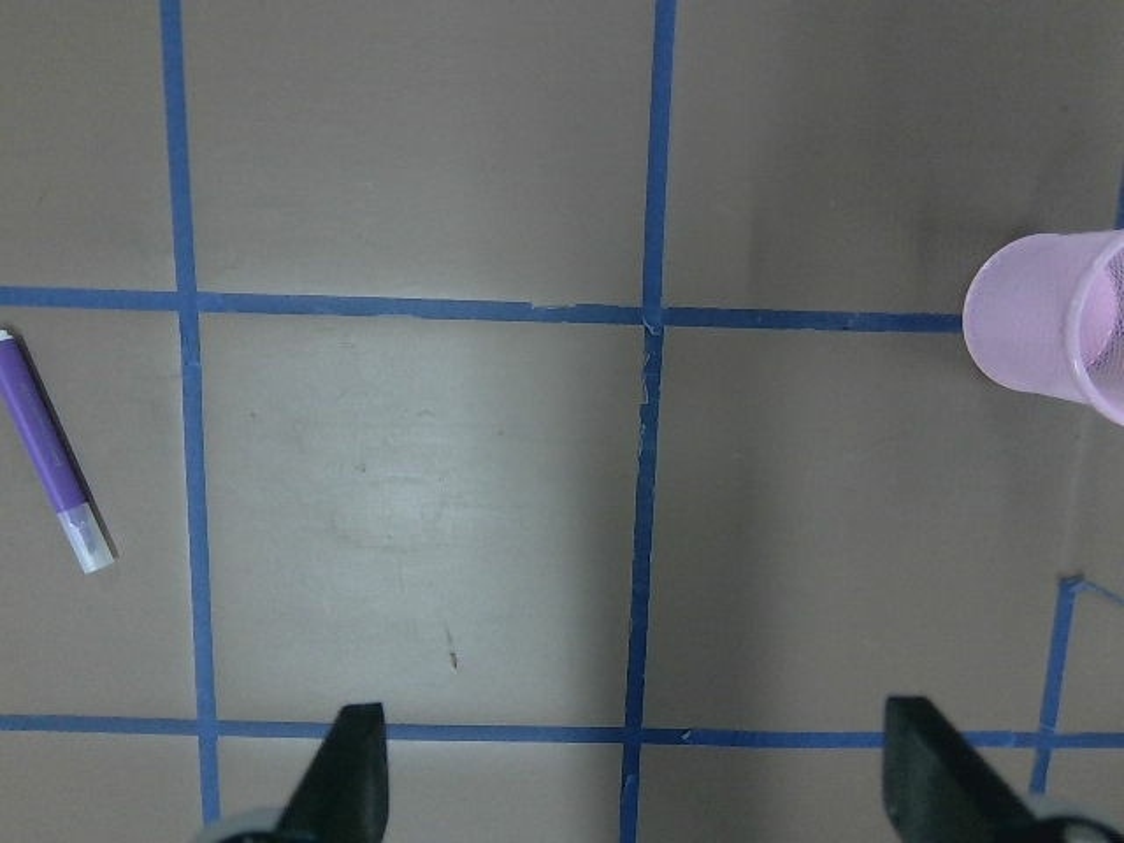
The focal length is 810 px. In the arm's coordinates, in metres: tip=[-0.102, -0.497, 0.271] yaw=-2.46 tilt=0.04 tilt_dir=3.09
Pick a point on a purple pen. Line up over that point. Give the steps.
Purple pen: pixel (18, 385)
Going straight down, the gripper lands at: (579, 459)
Offset right in the picture ≈ -0.288 m
Offset up in the picture ≈ 0.048 m
Picture right, in the arm's axes = (cos(yaw), sin(yaw)) = (cos(-2.46), sin(-2.46)) = (-0.777, -0.630)
Picture up, in the arm's axes = (-sin(yaw), cos(yaw)) = (0.630, -0.777)
Move = offset right × picture right + offset up × picture up = -0.288 × (-0.777, -0.630) + 0.048 × (0.630, -0.777) = (0.254, 0.144) m
Target = tip + move = (-0.102, -0.497) + (0.254, 0.144) = (0.152, -0.353) m
Distance to move = √(0.254² + 0.144²) = 0.292 m
Lined up before the move (within 0.02 m)? 0.292 ≥ 0.02, so no
